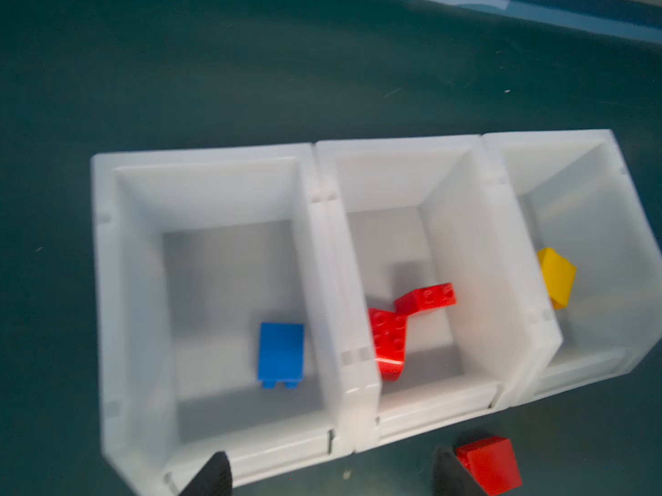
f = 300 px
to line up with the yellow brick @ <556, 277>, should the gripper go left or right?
right

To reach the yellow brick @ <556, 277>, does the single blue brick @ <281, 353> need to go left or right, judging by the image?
right

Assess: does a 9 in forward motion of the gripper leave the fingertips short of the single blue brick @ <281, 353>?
no

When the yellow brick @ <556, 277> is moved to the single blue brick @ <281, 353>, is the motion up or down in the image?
down

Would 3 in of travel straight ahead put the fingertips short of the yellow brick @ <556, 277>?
yes

